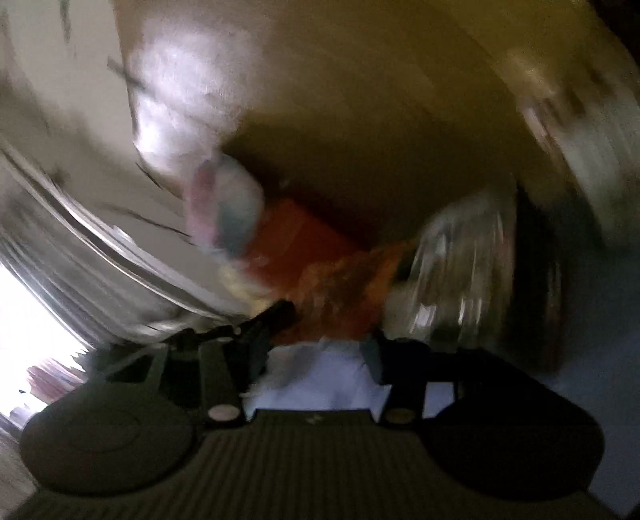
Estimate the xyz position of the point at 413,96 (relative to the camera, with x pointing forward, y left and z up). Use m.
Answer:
(0.242, -0.095, 0.149)

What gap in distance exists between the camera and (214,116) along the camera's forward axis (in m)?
0.382

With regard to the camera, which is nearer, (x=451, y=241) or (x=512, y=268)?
(x=512, y=268)

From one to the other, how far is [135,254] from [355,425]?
3.873 ft

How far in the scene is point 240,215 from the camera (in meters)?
0.400

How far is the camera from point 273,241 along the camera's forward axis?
409mm

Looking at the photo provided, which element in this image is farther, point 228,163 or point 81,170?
point 81,170

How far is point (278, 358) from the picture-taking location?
568mm

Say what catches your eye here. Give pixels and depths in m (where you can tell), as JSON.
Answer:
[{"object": "orange snack pack", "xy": [321, 275]}, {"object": "pale pink-and-blue packet", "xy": [227, 207], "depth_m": 0.391}]

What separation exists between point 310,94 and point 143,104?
0.333 metres

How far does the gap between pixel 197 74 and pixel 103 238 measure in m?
0.921

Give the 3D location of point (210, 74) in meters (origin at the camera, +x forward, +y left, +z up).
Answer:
(0.307, 0.128, 0.225)

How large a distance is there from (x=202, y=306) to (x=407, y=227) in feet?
3.308

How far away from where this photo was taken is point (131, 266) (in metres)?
1.047

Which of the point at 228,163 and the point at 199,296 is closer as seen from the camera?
the point at 228,163

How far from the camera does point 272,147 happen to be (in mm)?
400

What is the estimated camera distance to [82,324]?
1.602 metres

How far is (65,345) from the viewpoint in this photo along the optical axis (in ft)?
4.810
